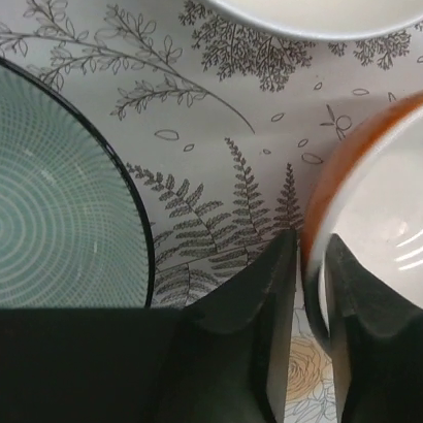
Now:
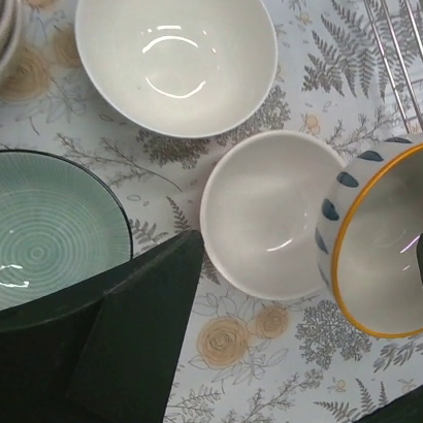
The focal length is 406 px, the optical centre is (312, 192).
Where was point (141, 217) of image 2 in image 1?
[179, 171]
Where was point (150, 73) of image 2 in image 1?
out of view
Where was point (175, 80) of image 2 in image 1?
out of view
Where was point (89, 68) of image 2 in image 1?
out of view
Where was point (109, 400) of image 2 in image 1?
on the gripper
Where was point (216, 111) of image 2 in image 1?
out of view
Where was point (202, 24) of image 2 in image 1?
out of view
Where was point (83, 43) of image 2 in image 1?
out of view
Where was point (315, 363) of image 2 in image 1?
hidden
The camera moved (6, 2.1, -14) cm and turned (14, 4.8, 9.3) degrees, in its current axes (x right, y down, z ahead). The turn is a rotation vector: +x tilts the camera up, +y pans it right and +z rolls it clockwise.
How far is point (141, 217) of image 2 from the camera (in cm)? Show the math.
In image 1: (179, 171)
Lens distortion: small
Corrected for the turn = (179, 171) rotated by (-14, -4.8, -9.3) degrees = (143, 298)
Disparity in y = 298 - 217 = 81 px
Pixels from centre = 298 - 192 = 106 px
Depth = (focal length × move down - pixels from centre × move ahead) / disparity = (406 × 2.1 - 106 × (-14)) / 81 = (852.6 - (-1484)) / 81 = 2336.6 / 81 = 28.8 cm
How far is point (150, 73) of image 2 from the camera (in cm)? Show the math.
In image 1: out of view, so can't triangulate
Estimated depth ≈ 28.3 cm
